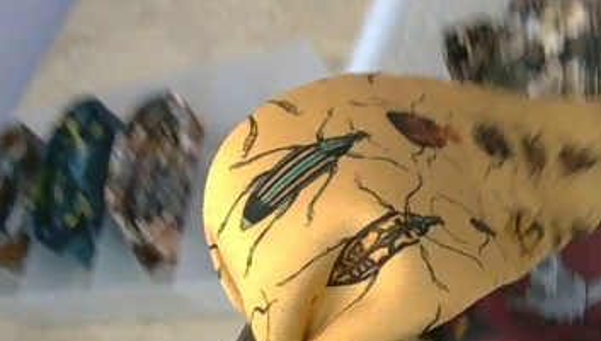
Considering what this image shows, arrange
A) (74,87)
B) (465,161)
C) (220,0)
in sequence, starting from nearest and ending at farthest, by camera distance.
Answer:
(465,161), (220,0), (74,87)

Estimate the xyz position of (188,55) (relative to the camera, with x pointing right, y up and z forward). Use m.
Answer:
(-0.097, 0.097, 0.652)

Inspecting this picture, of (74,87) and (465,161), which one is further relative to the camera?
(74,87)

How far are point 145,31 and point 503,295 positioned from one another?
1.585 feet

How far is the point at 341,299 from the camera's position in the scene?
11.1cm

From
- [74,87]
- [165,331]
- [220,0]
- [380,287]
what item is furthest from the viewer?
[74,87]

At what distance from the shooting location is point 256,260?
116 mm

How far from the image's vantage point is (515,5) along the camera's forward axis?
1.358ft

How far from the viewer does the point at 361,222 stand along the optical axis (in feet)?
0.375

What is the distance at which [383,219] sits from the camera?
115 millimetres

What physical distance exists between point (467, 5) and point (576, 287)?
0.190 metres

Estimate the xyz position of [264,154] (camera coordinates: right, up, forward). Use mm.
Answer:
(-6, 2, 125)

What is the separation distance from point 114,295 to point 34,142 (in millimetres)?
155

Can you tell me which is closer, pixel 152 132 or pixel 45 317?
pixel 152 132

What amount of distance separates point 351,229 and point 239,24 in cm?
54.1

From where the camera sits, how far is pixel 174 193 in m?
0.479

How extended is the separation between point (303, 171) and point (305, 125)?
10 millimetres

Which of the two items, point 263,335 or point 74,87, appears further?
point 74,87

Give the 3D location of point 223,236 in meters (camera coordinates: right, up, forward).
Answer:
(-0.013, -0.011, 0.123)

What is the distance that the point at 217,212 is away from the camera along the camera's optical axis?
126mm

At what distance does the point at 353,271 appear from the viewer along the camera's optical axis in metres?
0.112

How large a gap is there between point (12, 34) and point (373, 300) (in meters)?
0.745

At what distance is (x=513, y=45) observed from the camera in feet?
1.260
